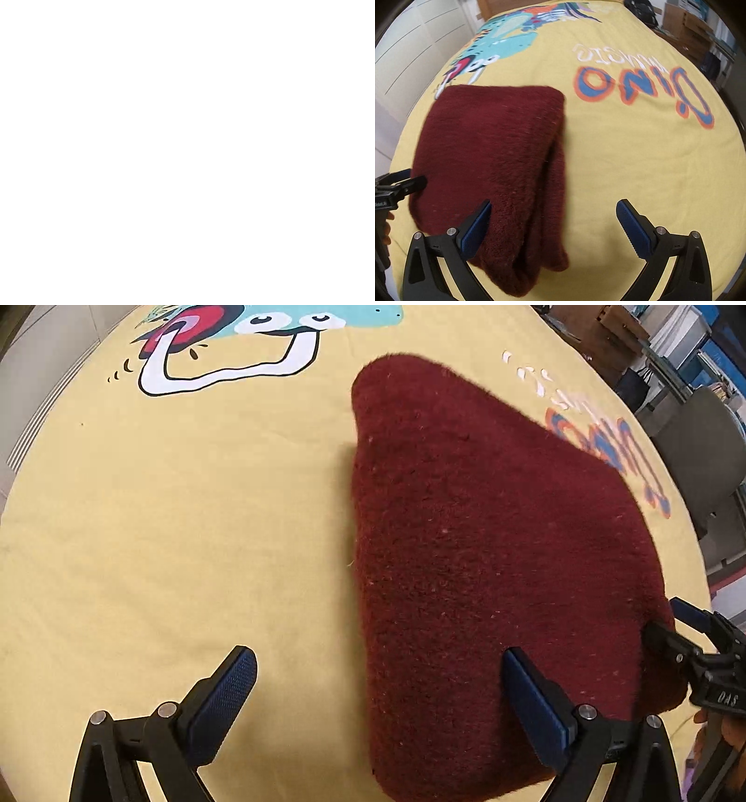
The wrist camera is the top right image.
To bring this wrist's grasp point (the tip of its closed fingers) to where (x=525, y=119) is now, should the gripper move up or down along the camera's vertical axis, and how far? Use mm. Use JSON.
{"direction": "up", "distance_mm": 74}

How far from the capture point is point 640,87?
0.22 meters

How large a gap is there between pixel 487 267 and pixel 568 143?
176 mm

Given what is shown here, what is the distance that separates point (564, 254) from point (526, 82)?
0.30 metres

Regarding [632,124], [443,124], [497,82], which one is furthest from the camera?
[497,82]

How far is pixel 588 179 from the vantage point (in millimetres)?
174

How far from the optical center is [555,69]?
269mm

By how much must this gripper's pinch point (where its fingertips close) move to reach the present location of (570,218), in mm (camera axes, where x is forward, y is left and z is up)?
(30, -14, -35)

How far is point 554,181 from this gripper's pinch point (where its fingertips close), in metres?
0.02

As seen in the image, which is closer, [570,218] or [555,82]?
[570,218]

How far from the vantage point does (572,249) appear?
14.3 cm

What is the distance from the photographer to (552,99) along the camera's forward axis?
5.81 inches

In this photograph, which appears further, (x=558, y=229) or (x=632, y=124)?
(x=632, y=124)

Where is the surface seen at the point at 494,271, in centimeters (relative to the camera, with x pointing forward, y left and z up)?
(8.1, 5.2, -9.3)

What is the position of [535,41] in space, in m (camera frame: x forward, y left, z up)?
(0.381, 0.082, 0.419)

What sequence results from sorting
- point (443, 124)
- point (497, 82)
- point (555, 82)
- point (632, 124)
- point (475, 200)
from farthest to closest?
point (497, 82) > point (555, 82) > point (632, 124) > point (443, 124) > point (475, 200)

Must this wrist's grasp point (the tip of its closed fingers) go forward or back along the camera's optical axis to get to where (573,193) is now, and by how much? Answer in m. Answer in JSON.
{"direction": "forward", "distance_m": 0.041}

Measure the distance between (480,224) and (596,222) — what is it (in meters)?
0.13

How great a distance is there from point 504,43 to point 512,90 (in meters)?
0.52

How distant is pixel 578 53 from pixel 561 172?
322 millimetres

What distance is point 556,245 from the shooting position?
0.404 ft

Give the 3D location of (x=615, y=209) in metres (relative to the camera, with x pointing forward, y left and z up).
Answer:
(0.155, -0.068, -0.062)

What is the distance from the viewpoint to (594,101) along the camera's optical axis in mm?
219

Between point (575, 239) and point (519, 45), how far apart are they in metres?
0.58

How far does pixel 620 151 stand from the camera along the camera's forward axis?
181 millimetres

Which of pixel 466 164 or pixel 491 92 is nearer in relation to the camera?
pixel 466 164

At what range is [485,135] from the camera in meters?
0.13
